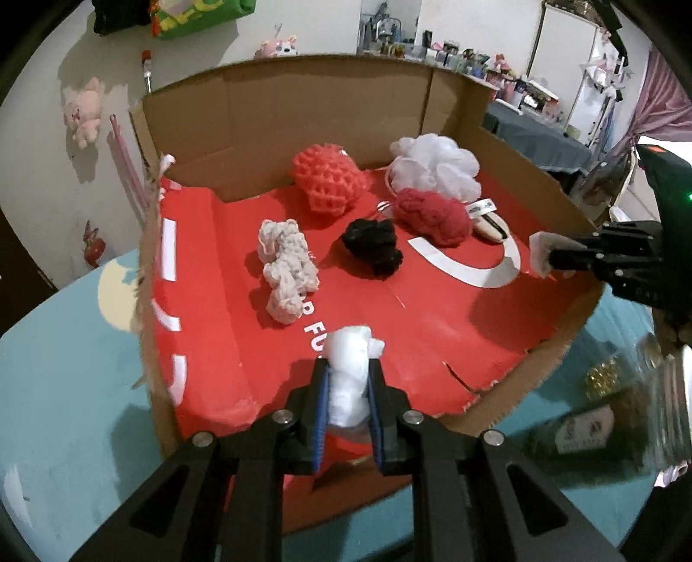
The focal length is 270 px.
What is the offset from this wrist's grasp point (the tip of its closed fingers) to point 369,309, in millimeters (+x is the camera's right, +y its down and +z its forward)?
(16, -29, 46)

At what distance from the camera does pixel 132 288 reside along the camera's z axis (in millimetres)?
174

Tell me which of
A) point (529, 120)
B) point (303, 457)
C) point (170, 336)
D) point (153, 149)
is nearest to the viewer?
point (303, 457)

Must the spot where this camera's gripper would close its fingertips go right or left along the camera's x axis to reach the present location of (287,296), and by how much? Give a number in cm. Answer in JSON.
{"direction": "left", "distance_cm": 3.2}

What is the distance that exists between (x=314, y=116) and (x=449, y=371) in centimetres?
23.8

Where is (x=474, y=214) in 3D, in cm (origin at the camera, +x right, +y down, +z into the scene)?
(11.6, -7.8, 21.2)

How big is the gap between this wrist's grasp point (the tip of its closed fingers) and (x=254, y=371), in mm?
57

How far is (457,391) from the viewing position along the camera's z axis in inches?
5.64

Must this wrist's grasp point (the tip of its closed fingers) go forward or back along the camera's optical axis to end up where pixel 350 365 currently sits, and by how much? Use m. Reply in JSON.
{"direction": "back", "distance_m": 0.024}

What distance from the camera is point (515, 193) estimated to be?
0.805ft

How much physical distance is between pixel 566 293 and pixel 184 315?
0.32 meters

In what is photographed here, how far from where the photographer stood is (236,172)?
0.21m

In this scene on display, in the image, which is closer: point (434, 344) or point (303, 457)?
point (303, 457)

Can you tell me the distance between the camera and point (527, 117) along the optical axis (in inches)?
28.60

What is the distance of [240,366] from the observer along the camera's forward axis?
132 millimetres

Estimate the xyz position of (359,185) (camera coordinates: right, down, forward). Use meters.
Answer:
(0.011, -0.093, 0.201)

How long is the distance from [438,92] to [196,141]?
0.26m

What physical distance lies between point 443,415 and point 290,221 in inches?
5.78

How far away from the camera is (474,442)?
2.66 inches

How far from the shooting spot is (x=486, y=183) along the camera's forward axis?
272mm

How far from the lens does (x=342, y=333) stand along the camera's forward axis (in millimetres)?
116

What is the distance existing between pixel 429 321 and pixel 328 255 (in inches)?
3.54

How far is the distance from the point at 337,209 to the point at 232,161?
109 mm

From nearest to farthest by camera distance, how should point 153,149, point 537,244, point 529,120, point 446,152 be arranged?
point 153,149, point 537,244, point 446,152, point 529,120

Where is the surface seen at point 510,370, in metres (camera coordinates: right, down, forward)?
(0.109, 0.047, 0.149)

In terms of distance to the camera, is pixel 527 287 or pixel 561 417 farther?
pixel 527 287

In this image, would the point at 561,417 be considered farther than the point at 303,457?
Yes
